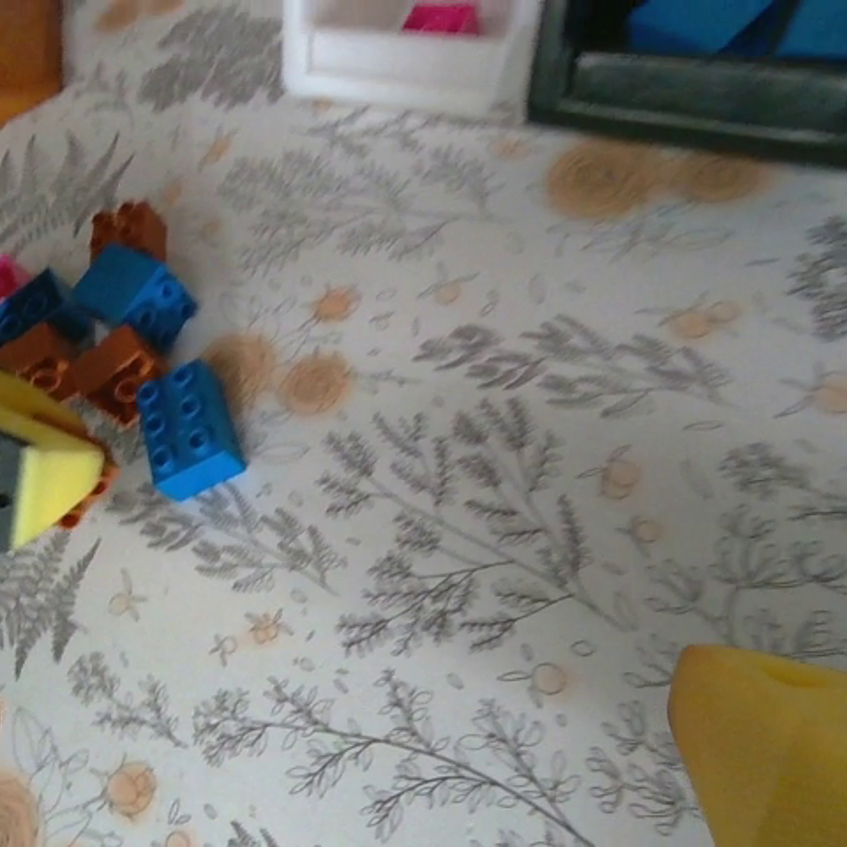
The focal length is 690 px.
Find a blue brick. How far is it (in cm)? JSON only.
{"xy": [187, 431], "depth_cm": 26.8}
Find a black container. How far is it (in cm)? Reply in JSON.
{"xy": [752, 106], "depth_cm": 22.3}
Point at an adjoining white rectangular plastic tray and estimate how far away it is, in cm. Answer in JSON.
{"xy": [348, 52], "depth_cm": 30.0}
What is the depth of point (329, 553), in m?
0.25
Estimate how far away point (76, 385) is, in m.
0.29
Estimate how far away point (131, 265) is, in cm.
30.4
